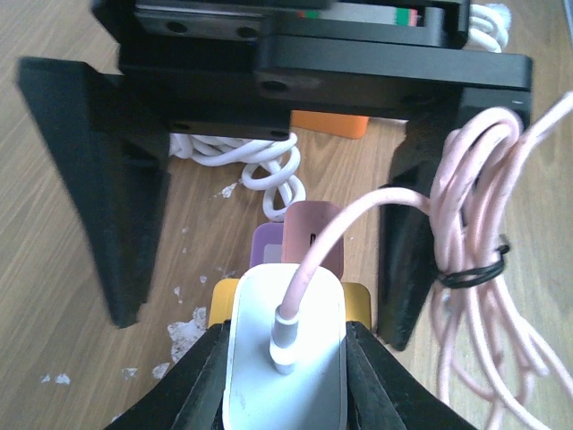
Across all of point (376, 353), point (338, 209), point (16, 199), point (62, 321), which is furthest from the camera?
point (16, 199)

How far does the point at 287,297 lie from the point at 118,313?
0.197 feet

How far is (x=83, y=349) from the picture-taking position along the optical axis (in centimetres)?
21.1

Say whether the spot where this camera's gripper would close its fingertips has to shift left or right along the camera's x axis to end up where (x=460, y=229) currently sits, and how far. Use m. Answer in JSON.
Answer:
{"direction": "right", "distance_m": 0.044}

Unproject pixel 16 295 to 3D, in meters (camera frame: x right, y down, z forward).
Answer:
(-0.177, 0.050, 0.229)

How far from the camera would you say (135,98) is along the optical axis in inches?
4.24

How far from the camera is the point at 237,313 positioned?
85mm

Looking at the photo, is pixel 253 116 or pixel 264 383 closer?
pixel 264 383

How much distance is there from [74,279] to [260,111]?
184 mm

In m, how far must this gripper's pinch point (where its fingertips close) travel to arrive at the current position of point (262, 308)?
0.017

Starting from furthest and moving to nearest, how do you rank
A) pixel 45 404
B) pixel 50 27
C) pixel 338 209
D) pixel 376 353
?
1. pixel 50 27
2. pixel 45 404
3. pixel 338 209
4. pixel 376 353

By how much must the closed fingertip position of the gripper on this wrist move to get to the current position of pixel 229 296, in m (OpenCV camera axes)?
(-0.021, -0.005, 0.036)

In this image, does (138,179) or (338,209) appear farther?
(338,209)

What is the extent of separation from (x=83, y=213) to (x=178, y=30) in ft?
0.186

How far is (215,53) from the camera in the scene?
0.333 feet

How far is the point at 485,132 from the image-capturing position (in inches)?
3.17

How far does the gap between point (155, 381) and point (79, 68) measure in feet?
0.583

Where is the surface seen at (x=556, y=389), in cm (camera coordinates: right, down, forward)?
(14.9, 9.4, 19.1)

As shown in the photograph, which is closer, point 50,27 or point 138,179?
point 138,179

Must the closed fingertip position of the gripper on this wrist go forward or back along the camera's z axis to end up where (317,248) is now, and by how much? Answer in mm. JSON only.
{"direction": "back", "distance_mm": 21}

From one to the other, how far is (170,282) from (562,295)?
246mm

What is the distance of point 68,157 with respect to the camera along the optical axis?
9.0 centimetres

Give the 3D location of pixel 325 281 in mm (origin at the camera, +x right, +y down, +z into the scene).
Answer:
(10, 16, 88)

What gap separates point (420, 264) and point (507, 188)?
0.102ft

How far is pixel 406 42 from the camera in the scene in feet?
0.287

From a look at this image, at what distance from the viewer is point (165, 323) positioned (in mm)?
216

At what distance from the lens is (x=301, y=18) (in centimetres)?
8.6
